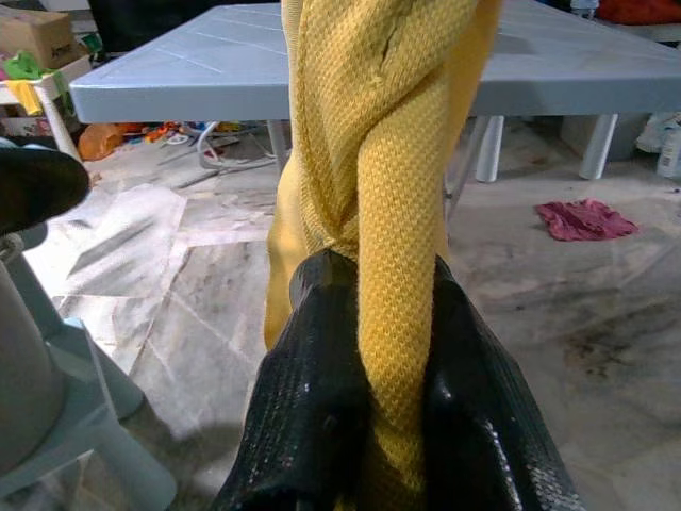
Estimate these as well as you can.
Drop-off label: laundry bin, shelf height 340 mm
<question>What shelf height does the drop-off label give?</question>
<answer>The label gives a shelf height of 340 mm.</answer>
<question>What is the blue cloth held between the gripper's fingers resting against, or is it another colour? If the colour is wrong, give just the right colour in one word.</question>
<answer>Yellow</answer>
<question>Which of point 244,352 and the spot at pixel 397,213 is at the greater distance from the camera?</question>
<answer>point 244,352</answer>
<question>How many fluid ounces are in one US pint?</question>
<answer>16 fluid ounces</answer>
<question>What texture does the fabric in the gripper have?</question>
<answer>A bumpy, woven knit texture</answer>
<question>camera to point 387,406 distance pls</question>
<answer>5.7 cm</answer>
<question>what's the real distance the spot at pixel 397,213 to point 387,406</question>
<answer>2.6 cm</answer>
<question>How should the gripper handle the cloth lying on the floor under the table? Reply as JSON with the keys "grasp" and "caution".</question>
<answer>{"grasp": "pinch a raised fold from above and lift slowly", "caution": "avoid pressing the fingertips hard into the floor"}</answer>
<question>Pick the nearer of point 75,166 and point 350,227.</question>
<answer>point 350,227</answer>
